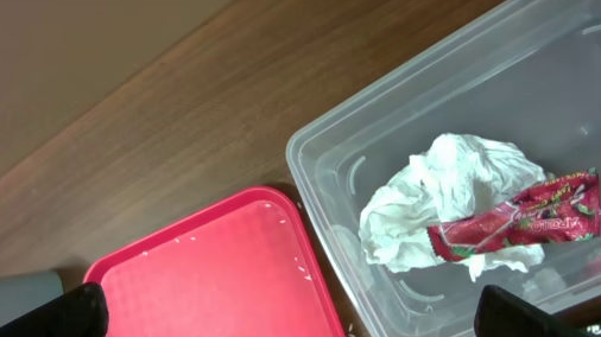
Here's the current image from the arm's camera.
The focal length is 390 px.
Operator: How far forward must the end effector still travel before its fingertips draw level with the red tray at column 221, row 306? Give it in cm. Just the number.
Robot: 23.8
Operator: left/right distance from the fingertips to the red tray
Give it in cm. Just the number. Use signs: + is right.
Robot: -7.6
Operator: Tell me whether the jaws would still fall short of the white tissue once pushed 50 centimeters along their axis.
Robot: No.
Operator: left shift needed to align gripper with the white tissue?
Robot: No.
Operator: How much lateral travel brings the tool tip in line with the red wrapper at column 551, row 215? Give it in cm. Just the number. Positive means right.
Robot: +19.8
